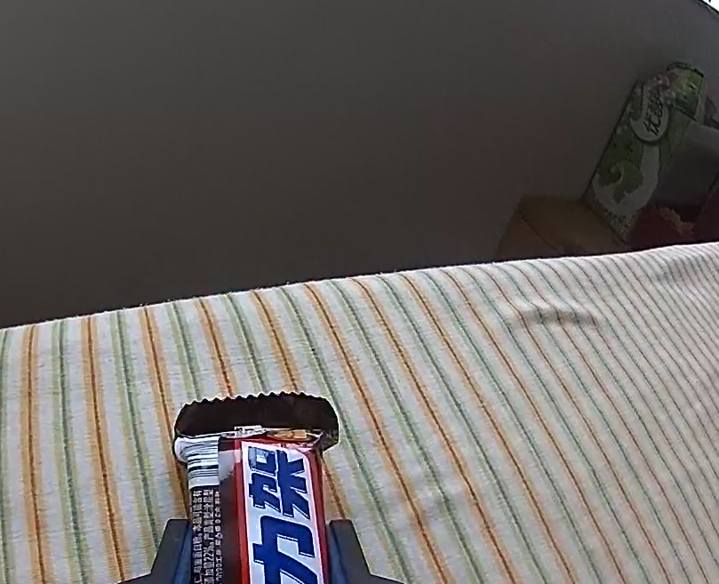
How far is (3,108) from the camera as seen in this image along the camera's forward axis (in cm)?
40.4

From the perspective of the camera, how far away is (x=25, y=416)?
0.410 ft

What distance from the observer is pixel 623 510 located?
152 mm

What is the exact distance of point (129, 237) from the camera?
1.842 ft

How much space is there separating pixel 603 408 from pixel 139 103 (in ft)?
1.52

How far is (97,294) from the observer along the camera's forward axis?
0.59 m

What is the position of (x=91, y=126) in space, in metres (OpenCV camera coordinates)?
(-0.243, -0.167, 0.459)

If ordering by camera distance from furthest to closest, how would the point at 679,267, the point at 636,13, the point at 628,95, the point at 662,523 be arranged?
the point at 628,95, the point at 636,13, the point at 679,267, the point at 662,523

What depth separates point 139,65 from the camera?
0.45m

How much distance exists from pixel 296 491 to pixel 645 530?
4.73 inches

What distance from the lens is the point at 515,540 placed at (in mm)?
136

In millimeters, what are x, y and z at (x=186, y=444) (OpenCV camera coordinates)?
(-41, 36, 121)

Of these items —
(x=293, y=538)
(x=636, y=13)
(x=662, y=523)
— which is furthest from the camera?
(x=636, y=13)

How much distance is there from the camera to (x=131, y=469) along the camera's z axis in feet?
0.40

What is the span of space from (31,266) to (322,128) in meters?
0.35

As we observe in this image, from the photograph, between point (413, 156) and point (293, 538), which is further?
point (413, 156)

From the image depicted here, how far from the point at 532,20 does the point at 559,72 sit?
0.10 m

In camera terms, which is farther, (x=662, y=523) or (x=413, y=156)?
(x=413, y=156)

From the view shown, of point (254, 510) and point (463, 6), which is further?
point (463, 6)

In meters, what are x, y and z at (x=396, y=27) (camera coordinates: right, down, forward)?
(0.049, -0.282, 0.534)

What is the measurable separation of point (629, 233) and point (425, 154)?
38.3cm

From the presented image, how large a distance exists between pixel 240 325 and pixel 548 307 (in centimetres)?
12.1

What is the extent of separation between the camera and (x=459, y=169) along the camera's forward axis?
0.71 metres
